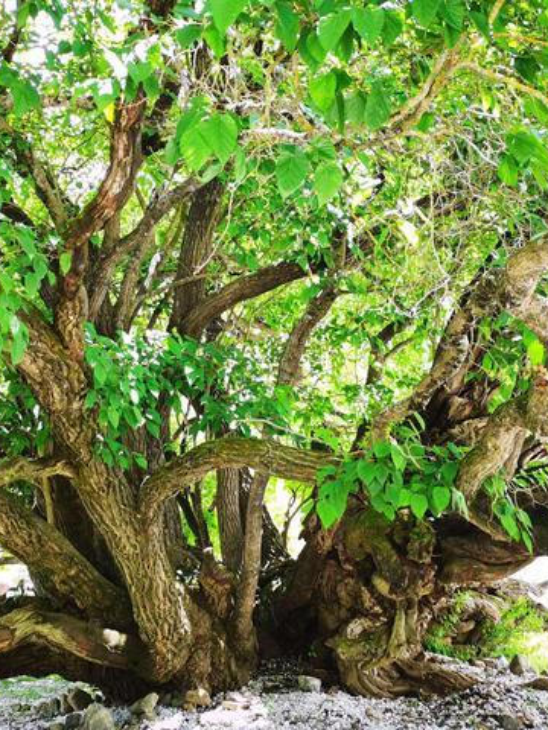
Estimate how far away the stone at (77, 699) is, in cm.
450.4
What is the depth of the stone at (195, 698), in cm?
409.8
